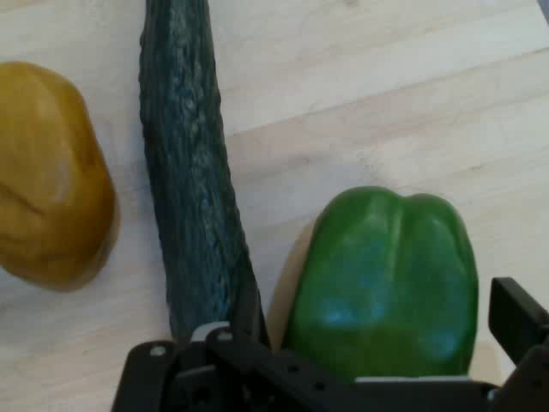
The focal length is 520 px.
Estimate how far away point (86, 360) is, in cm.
22.9
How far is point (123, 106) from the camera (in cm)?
25.6
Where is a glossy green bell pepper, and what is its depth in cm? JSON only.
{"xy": [386, 275], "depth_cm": 18.4}
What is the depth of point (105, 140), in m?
0.252
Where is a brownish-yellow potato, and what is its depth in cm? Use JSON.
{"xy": [46, 172], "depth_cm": 19.1}
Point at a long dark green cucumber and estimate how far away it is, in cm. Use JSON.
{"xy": [184, 172], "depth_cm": 21.4}
